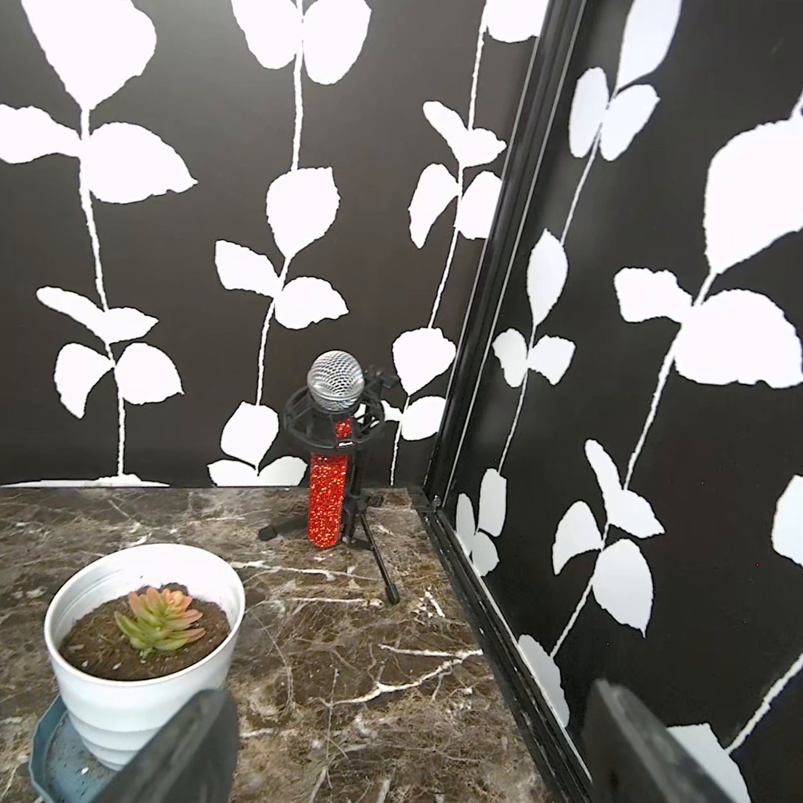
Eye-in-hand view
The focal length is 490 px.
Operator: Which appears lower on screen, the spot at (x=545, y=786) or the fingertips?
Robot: In the photo, the spot at (x=545, y=786) appears lower than the fingertips.
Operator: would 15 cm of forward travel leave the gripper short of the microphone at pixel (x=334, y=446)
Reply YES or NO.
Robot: YES
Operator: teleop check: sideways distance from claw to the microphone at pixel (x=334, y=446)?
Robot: Just about 0.069 m to the left.
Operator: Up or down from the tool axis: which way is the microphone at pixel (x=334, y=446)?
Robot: Shift down.
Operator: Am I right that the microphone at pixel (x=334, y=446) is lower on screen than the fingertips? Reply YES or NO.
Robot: NO.
